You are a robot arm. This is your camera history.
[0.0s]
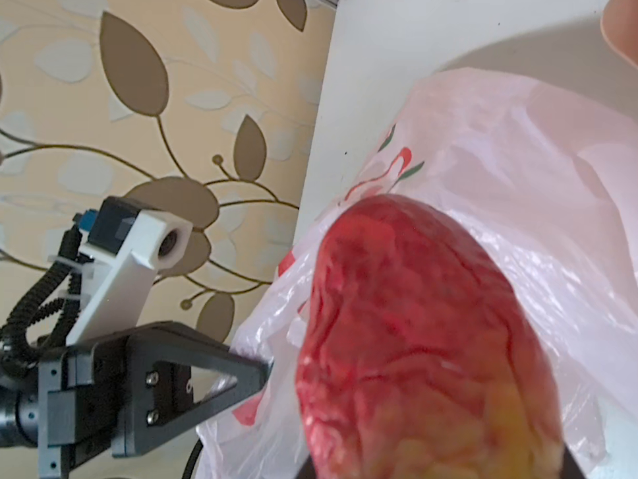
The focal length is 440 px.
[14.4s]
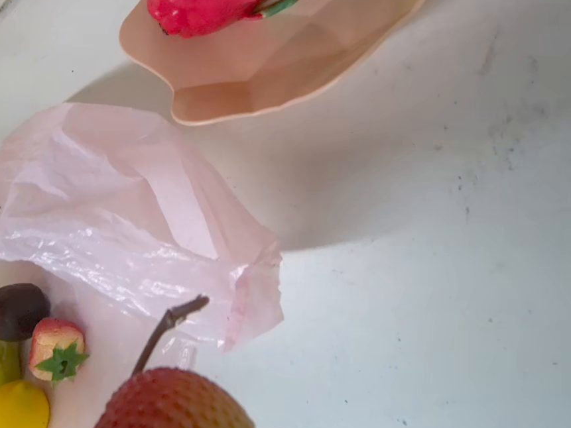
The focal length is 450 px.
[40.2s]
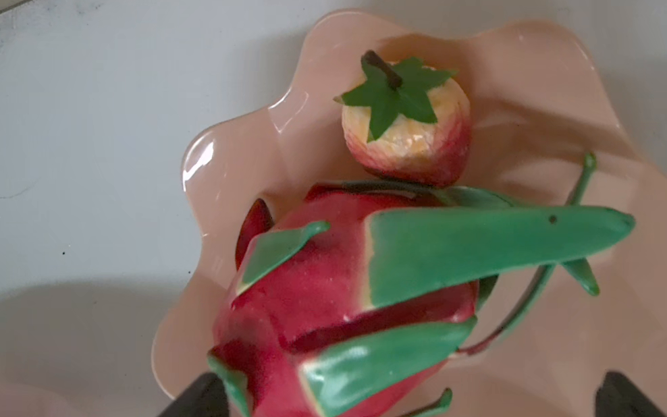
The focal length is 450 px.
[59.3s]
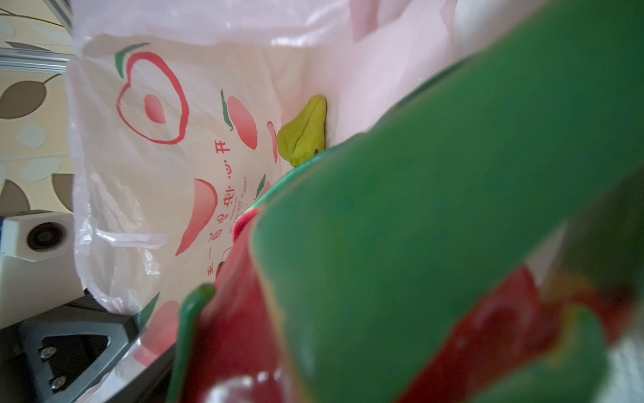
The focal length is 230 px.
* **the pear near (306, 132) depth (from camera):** 12 in.
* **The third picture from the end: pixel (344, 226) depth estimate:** 11 in.
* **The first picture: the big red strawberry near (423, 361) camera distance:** 3 in.
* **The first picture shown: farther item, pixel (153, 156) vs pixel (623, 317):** Pixel (153, 156).
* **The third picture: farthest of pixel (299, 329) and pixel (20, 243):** Pixel (20, 243).
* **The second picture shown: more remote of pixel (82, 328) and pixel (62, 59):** Pixel (62, 59).
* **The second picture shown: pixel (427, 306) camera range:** 10 in.
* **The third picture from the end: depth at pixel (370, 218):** 11 in.
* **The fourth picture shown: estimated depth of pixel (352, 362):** 3 in.
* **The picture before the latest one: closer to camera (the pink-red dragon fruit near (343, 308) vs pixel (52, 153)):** The pink-red dragon fruit near (343, 308).
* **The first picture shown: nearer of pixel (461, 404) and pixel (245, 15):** Pixel (461, 404).
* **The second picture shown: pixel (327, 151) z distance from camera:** 11 in.
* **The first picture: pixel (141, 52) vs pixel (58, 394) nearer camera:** Pixel (58, 394).
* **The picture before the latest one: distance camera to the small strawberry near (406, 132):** 7 in.
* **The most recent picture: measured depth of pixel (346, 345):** 3 in.
